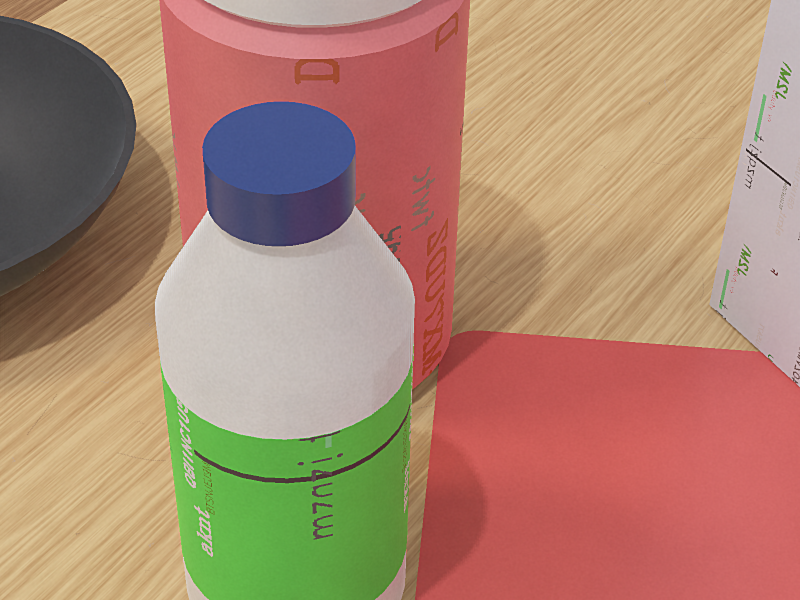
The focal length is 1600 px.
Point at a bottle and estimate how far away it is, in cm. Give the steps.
Pixel: (287, 371)
Edges: (159, 350), (413, 350)
Size in pixels = 413 - 159 = 254 px
True size ~ 5.3 cm
Depth = focal length * true size / size in pixels = 1600 * 5.3 / 254 = 33.4 cm
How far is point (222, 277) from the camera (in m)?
0.319
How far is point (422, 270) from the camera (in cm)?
41.7
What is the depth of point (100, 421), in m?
0.442
